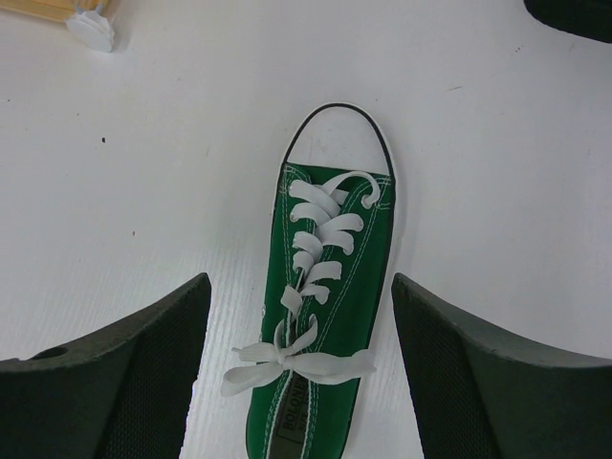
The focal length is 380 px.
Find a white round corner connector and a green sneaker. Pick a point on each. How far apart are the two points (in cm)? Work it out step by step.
White round corner connector: pixel (88, 26), depth: about 30.6 cm
Green sneaker: pixel (332, 224), depth: about 22.9 cm
Offset in the image plane: about 25.6 cm
Depth offset = 30.6 - 22.9 = 7.7 cm
Straight-line distance = sqrt(offset in the image plane^2 + depth offset^2) = sqrt(25.6^2 + 7.7^2) = 26.7 cm
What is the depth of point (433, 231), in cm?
27.7
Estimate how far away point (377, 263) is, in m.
0.24
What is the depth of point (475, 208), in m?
0.28
